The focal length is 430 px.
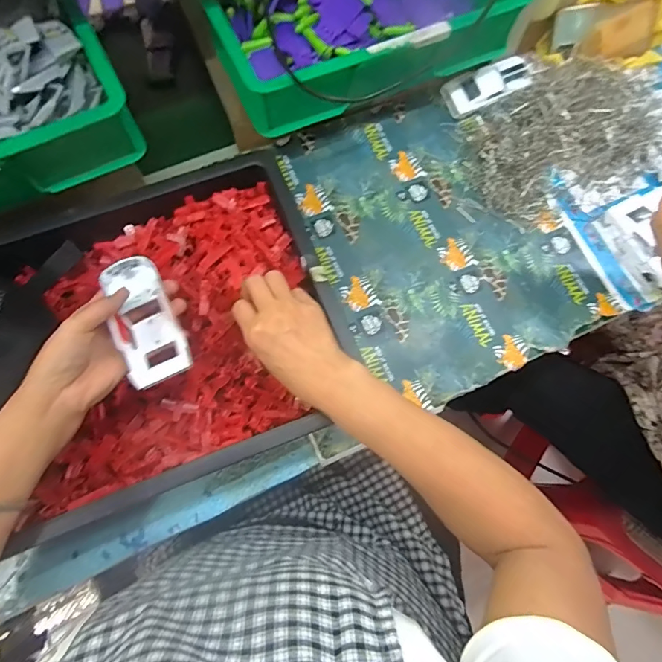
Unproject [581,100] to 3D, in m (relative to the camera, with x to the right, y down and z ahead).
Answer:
(0.338, -0.311, 0.574)

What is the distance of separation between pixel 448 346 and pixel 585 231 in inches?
10.38

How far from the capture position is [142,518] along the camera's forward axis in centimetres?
45.9

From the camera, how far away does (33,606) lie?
1.431ft

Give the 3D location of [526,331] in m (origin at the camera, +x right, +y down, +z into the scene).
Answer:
(0.247, 0.000, 0.539)

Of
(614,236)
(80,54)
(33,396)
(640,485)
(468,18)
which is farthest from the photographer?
(640,485)

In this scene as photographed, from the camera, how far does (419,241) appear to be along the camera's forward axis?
0.57 metres

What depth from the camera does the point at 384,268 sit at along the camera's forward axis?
0.55 m

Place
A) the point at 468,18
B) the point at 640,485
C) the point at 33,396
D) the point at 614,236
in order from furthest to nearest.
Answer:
the point at 640,485 → the point at 614,236 → the point at 468,18 → the point at 33,396

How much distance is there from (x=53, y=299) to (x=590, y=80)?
734mm

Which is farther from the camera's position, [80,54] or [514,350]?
[514,350]

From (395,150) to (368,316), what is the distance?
25.2 centimetres

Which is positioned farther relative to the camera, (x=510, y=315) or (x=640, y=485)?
(x=640, y=485)

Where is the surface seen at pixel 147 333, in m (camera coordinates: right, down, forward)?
(-0.185, 0.003, 0.429)

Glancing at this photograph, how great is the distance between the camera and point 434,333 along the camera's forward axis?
0.53 metres

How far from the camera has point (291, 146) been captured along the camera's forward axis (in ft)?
1.95

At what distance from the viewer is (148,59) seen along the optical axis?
25.48 inches

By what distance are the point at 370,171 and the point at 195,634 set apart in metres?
0.55

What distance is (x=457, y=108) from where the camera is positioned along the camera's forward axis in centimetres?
60.7

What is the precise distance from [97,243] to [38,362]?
0.18 meters

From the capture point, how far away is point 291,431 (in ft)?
1.35

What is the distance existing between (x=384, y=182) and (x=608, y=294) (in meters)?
0.33

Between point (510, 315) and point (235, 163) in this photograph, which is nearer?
point (235, 163)
